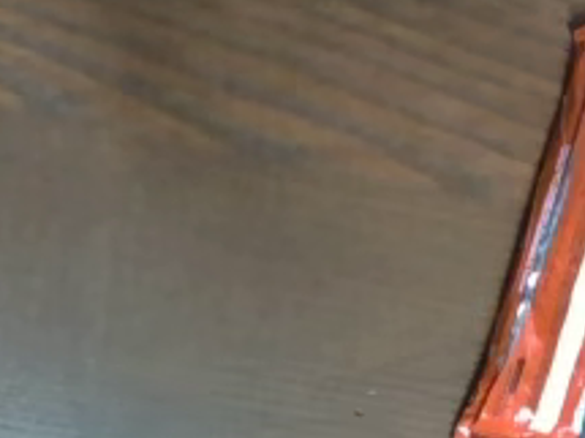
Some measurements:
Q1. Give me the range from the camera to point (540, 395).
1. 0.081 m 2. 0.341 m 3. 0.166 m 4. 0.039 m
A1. 2. 0.341 m

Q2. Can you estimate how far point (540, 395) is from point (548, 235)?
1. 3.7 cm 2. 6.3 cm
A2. 2. 6.3 cm

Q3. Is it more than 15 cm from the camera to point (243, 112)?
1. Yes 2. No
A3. 1. Yes

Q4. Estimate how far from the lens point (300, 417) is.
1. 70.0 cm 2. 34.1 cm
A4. 2. 34.1 cm

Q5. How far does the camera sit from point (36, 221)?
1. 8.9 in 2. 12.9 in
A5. 2. 12.9 in

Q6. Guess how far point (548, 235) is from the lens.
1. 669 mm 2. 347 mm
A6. 2. 347 mm

